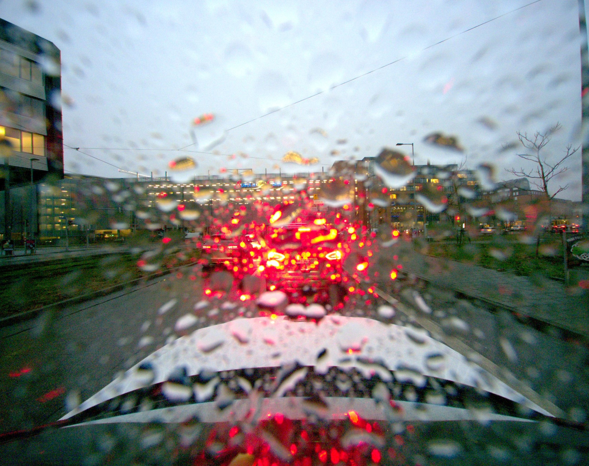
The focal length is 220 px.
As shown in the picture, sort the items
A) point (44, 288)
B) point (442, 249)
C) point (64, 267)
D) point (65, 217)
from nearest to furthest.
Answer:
1. point (44, 288)
2. point (64, 267)
3. point (442, 249)
4. point (65, 217)

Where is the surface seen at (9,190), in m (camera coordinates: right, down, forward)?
(-24.90, -3.47, 18.96)

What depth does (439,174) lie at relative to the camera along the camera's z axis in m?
14.8

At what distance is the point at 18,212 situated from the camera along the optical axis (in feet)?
94.8

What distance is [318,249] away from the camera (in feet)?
15.9

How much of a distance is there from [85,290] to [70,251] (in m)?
23.9

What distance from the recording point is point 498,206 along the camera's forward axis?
106 ft

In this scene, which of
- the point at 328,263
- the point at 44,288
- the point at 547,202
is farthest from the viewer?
the point at 547,202

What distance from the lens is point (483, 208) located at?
111ft

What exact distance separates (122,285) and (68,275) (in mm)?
3862

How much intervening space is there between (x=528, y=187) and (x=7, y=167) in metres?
39.8

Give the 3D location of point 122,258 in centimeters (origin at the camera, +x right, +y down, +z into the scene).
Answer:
(-1145, 172, 1433)

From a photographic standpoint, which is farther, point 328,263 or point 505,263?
point 505,263

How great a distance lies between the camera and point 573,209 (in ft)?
16.5

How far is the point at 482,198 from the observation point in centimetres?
1428

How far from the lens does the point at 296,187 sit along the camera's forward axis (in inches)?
1067

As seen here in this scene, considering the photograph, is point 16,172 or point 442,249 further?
point 16,172

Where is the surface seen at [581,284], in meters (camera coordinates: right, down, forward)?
(6.51, 1.21, 5.07)

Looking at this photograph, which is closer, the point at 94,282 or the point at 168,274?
the point at 94,282

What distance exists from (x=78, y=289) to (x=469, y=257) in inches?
540

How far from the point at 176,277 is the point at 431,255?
37.1ft

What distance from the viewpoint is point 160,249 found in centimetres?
2157

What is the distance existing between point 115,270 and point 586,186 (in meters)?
14.8
